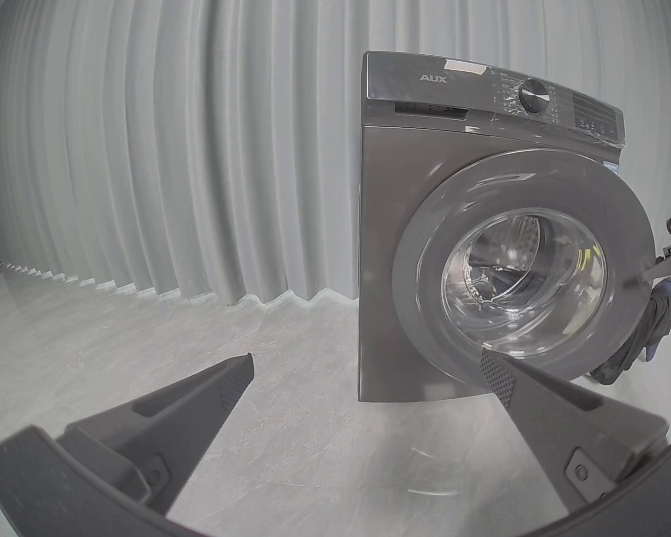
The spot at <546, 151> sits 12.1 inches from the camera.
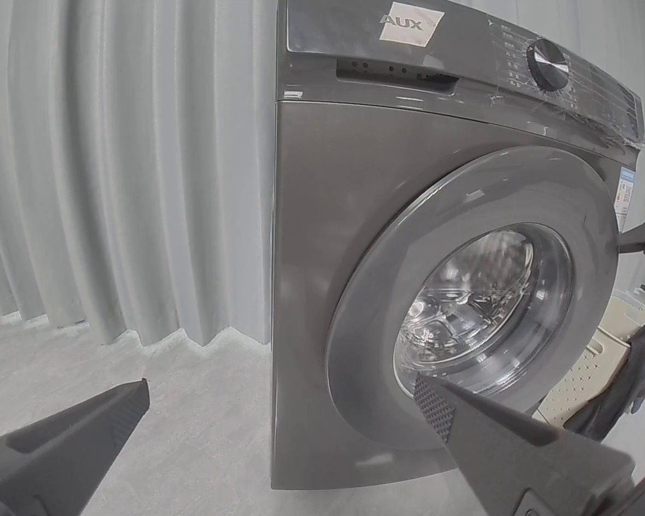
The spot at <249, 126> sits 26.8 inches from the camera.
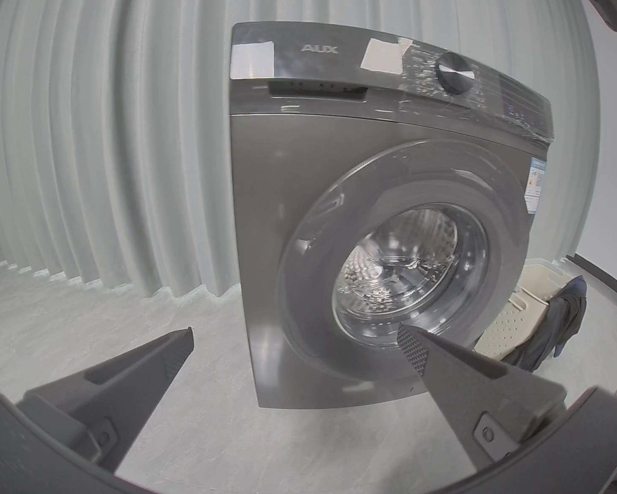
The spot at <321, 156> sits 10.2 inches from the camera.
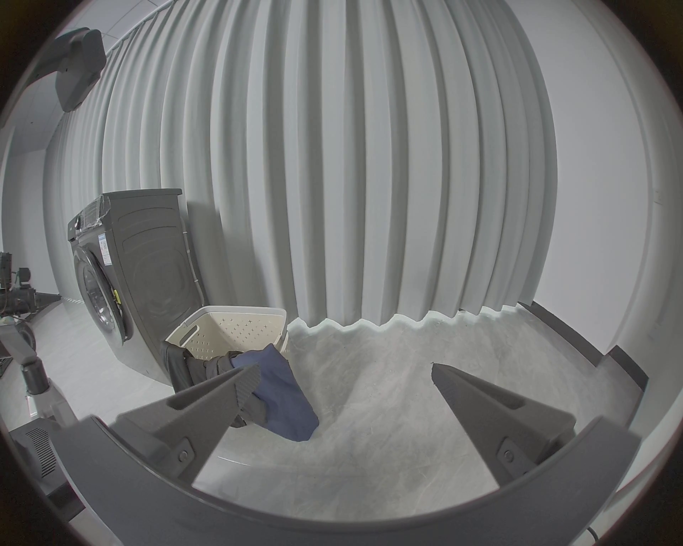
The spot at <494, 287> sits 39.8 inches from the camera.
